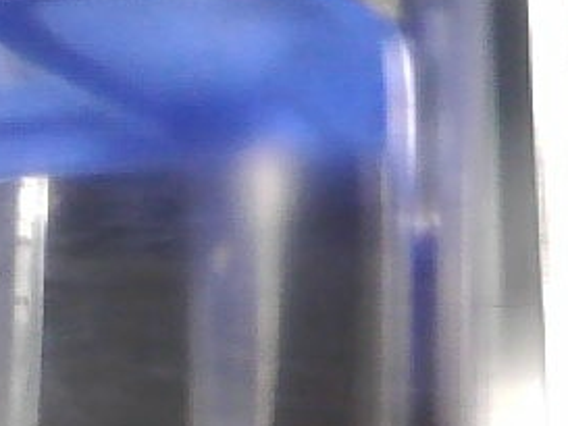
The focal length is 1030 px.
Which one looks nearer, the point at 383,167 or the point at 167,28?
the point at 167,28

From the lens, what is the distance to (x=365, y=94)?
0.20 metres

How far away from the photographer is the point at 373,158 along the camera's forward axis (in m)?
0.26

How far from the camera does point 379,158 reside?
25.6 centimetres

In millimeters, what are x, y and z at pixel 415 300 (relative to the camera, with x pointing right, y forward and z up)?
(17, 134, -11)

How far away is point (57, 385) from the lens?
0.25 m

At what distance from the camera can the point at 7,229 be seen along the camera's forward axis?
272 millimetres

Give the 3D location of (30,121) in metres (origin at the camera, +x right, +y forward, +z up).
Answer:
(-0.057, 0.240, 0.021)

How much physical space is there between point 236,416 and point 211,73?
0.291 ft

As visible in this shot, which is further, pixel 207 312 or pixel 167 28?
pixel 207 312

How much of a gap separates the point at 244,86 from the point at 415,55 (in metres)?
0.06

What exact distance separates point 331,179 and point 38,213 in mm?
76

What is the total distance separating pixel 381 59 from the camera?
17.8 centimetres

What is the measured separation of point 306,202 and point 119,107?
0.179ft

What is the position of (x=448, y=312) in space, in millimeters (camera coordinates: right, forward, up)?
(21, 128, -13)

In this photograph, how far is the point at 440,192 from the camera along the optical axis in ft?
0.49

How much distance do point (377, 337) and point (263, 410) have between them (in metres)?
0.03

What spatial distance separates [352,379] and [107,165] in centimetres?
8.2

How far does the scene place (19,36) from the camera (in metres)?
0.20

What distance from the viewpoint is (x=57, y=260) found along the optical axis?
266 millimetres
